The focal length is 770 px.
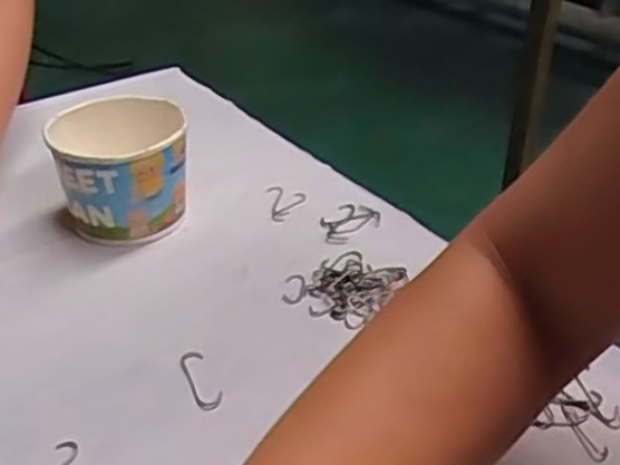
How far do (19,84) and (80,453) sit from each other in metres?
0.45

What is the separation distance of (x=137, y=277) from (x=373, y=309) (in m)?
0.15

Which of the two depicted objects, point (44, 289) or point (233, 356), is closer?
point (233, 356)

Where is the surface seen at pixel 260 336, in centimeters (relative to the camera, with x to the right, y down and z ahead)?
(-2.9, 6.1, 45.5)

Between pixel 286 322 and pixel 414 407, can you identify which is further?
pixel 286 322

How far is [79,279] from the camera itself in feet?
1.61

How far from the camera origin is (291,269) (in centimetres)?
50.2

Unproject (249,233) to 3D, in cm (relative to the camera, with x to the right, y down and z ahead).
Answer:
(-4.3, 0.1, 53.9)

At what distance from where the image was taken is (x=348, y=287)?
484 millimetres

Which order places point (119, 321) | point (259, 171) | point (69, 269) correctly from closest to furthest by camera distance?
point (119, 321)
point (69, 269)
point (259, 171)

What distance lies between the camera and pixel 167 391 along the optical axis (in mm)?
418

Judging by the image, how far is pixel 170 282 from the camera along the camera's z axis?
0.49 metres

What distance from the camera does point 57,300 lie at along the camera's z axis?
46.9 cm

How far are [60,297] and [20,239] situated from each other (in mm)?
91

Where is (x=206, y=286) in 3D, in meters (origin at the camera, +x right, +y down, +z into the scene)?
(-0.065, 0.034, 0.486)

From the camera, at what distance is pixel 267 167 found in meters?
0.62

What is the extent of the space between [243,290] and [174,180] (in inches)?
3.65

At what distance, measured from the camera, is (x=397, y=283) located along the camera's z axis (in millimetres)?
489

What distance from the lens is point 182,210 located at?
54.0 centimetres

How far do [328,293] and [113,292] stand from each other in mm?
133

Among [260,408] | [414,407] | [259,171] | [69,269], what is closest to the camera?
[414,407]

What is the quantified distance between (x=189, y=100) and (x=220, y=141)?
74mm
